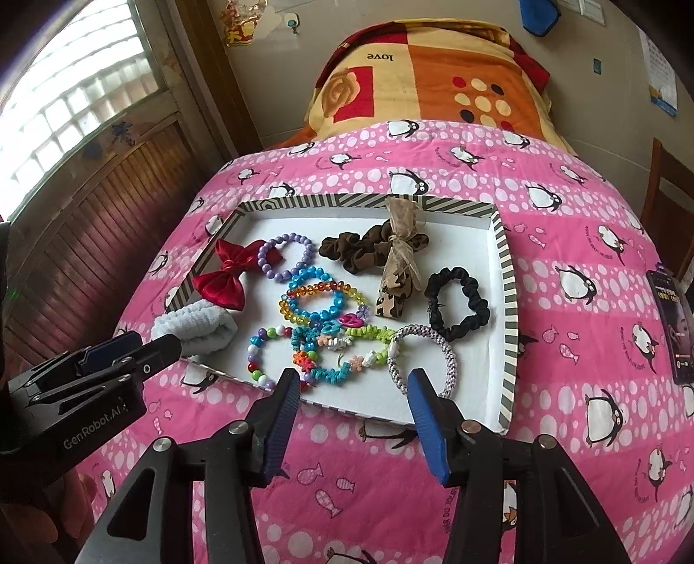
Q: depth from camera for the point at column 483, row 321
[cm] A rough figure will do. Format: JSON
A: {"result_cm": 20}
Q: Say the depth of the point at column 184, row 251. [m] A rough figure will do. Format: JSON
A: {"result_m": 0.35}
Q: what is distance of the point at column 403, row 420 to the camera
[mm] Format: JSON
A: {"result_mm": 181}
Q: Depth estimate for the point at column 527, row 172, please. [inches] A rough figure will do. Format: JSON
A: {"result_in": 11}
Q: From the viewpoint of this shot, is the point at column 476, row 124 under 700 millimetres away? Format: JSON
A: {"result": true}
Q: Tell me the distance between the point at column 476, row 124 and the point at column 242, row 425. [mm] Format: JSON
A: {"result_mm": 491}
